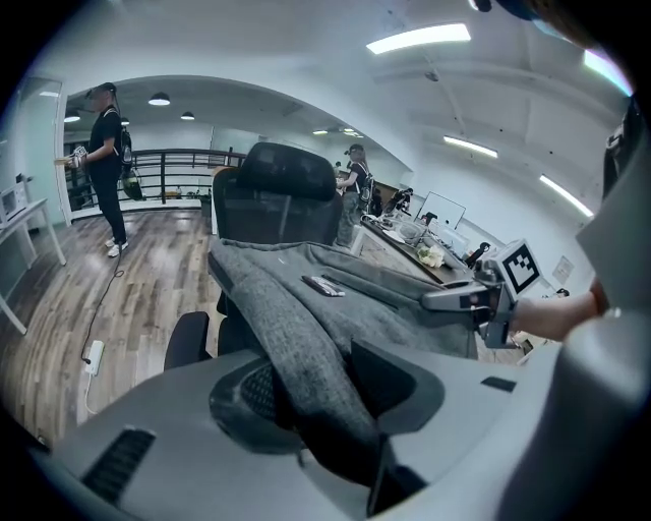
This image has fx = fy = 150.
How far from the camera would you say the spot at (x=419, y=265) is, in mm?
That's 831 mm.

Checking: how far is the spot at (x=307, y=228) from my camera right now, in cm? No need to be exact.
That's 63 cm.

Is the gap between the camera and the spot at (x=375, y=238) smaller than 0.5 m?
no

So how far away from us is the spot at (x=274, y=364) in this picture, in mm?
Somewhere near 77 mm.

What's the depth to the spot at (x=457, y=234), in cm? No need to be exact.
Close to 126 cm.

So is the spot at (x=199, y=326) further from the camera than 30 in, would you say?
no

